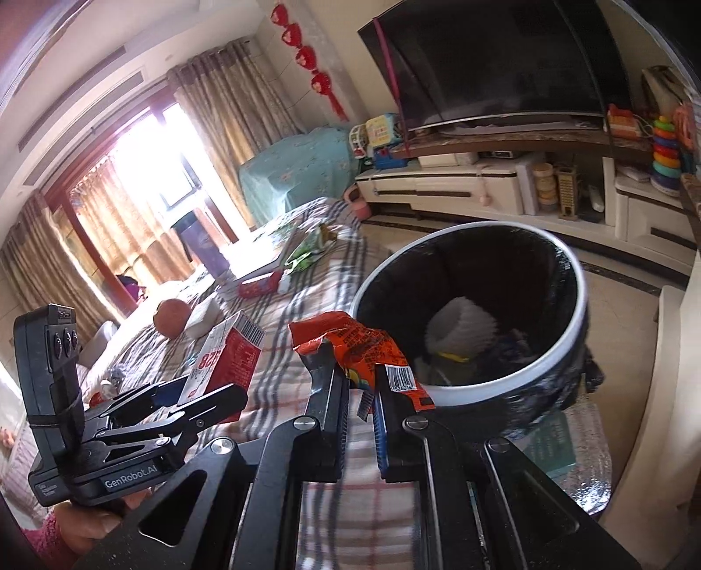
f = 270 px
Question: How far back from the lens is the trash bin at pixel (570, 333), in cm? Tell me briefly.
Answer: Maybe 12.3cm.

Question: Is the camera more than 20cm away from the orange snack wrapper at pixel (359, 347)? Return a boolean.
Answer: False

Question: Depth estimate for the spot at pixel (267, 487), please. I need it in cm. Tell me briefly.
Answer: 5.0cm.

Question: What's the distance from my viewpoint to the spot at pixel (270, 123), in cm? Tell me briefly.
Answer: Looks like 216.7cm.

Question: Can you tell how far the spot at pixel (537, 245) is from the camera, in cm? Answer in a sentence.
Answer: I'd estimate 20.9cm.

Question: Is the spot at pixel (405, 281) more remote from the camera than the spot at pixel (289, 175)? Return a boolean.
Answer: False

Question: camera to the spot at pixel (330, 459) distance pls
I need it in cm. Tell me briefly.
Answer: About 6.8cm.

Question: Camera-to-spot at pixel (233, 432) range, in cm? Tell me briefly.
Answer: Estimated at 22.4cm.

